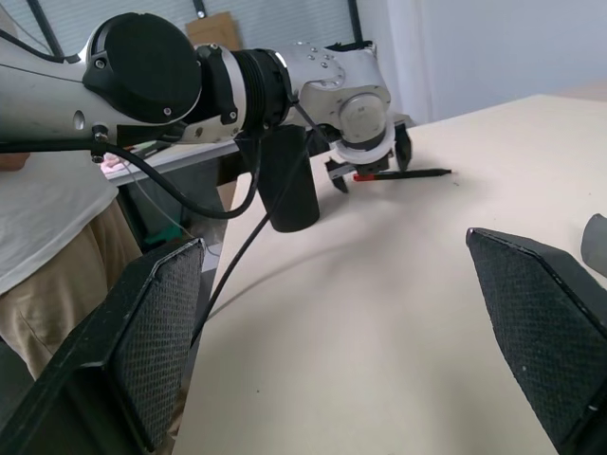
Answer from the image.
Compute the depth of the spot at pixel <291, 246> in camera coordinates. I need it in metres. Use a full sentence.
From the lens, the spot at pixel <291, 246> is about 0.420 m away.

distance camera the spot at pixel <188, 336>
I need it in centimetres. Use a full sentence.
From the lens, the spot at pixel <188, 336> is about 8.4 cm away.

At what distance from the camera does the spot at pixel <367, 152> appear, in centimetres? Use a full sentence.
The distance from the camera to the spot at pixel <367, 152> is 40.0 cm.

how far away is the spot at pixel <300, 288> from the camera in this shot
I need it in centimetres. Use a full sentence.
Measured from the camera, the spot at pixel <300, 288> is 34.4 cm away.

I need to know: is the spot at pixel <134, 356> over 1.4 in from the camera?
yes

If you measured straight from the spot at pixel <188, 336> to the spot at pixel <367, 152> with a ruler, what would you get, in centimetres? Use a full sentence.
The estimated distance from the spot at pixel <367, 152> to the spot at pixel <188, 336> is 34.7 cm.

